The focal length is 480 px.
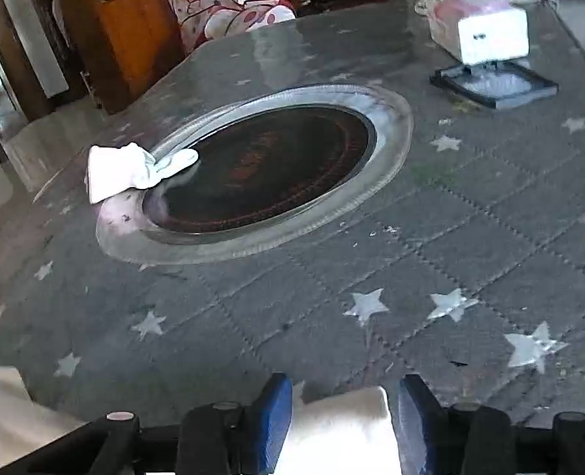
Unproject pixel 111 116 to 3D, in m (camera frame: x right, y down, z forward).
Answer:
(-1.390, -0.930, 3.418)

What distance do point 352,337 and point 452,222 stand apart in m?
0.10

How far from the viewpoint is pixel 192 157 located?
49.7cm

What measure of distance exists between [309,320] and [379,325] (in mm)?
41

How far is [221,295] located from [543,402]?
0.20 meters

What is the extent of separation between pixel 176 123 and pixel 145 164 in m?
0.14

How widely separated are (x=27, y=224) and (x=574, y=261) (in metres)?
0.56

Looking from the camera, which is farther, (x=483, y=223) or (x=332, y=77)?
(x=332, y=77)

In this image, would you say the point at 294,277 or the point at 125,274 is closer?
the point at 294,277

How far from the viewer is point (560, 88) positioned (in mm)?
403

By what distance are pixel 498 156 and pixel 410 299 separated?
0.515 ft

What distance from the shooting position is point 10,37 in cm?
390.6

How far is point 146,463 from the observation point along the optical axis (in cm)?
7.7

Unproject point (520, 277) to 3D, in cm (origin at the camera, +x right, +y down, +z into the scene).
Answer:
(12.5, 2.1, 24.3)

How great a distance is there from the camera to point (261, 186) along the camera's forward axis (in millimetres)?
410

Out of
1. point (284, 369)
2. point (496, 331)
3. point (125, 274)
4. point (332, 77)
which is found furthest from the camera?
point (332, 77)

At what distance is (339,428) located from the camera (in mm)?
164

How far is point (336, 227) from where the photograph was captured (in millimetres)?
327

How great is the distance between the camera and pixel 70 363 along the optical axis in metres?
0.30

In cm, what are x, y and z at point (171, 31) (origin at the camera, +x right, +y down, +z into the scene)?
(-101.4, -167.7, 359.0)

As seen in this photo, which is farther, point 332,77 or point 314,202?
point 332,77

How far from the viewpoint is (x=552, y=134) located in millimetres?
342

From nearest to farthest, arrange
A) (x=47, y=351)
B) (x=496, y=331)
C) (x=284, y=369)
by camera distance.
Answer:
(x=496, y=331)
(x=284, y=369)
(x=47, y=351)
